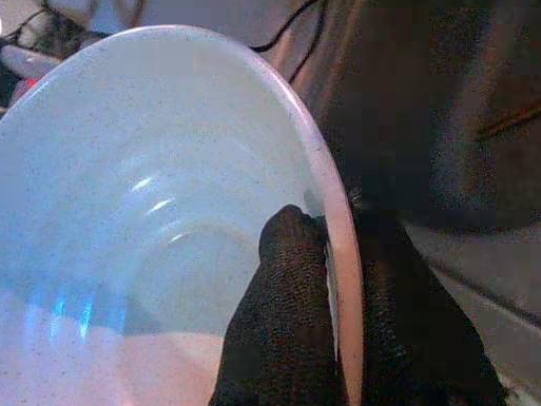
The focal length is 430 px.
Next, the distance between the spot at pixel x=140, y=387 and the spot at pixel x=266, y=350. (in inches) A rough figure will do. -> approximately 4 inches
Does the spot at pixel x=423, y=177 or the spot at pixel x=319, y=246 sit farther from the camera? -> the spot at pixel x=423, y=177
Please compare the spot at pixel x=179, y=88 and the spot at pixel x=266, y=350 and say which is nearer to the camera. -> the spot at pixel x=266, y=350
